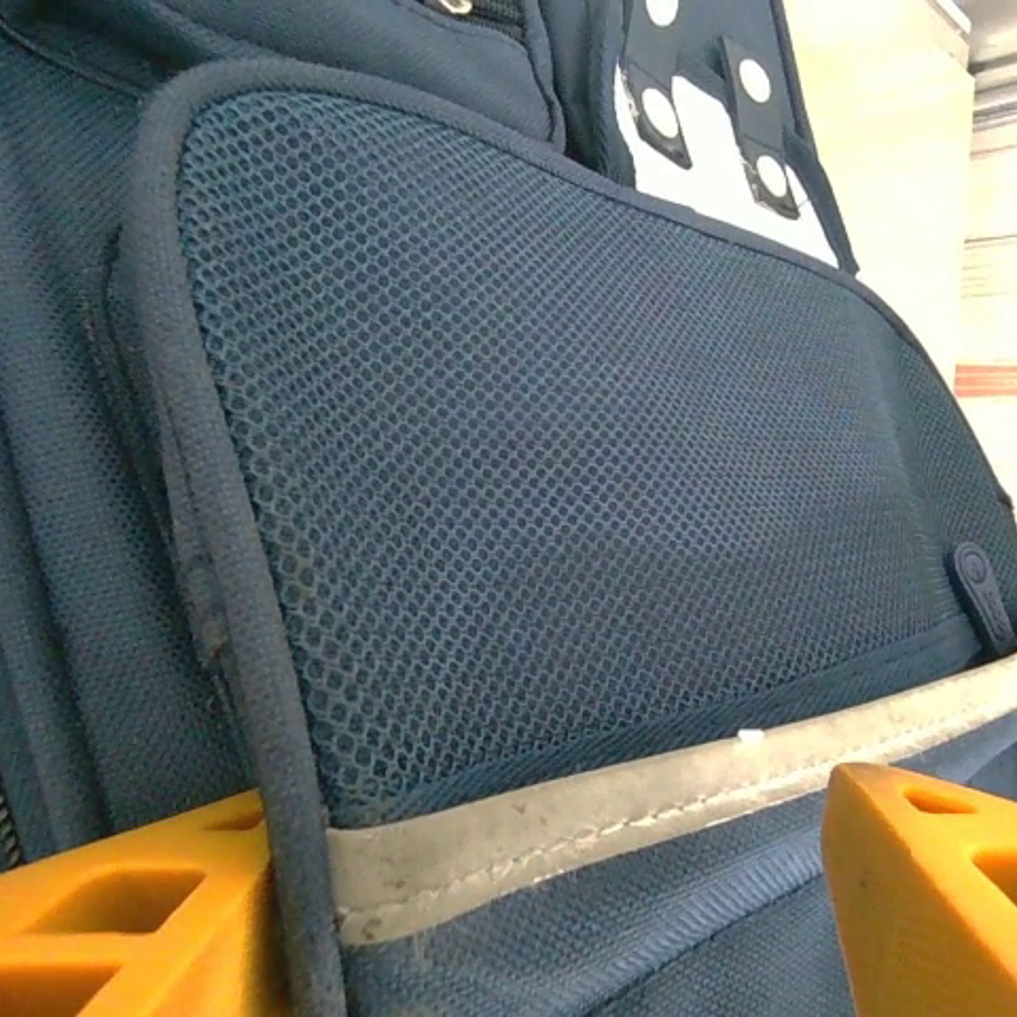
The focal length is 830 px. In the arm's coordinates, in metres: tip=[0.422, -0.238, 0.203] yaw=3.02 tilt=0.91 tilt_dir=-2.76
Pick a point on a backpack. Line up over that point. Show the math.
Backpack: pixel (397, 471)
Spot straight below the gripper: (592, 816)
Gap right in the image ≈ -0.017 m
Gap up in the image ≈ 0.039 m
Image right, in the arm's axes = (cos(yaw), sin(yaw)) = (cos(3.02), sin(3.02)) = (-0.993, 0.121)
Image up, in the arm's axes = (-sin(yaw), cos(yaw)) = (-0.121, -0.993)
Move = gap right × image right + gap up × image up = -0.017 × (-0.993, 0.121) + 0.039 × (-0.121, -0.993) = (0.012, -0.041) m
Target = tip + move = (0.422, -0.238) + (0.012, -0.041) = (0.434, -0.279) m
Distance to move = √(0.012² + (-0.041)²) = 0.043 m
Lined up to begin with (within 0.02 m)? 0.043 ≥ 0.02, so no
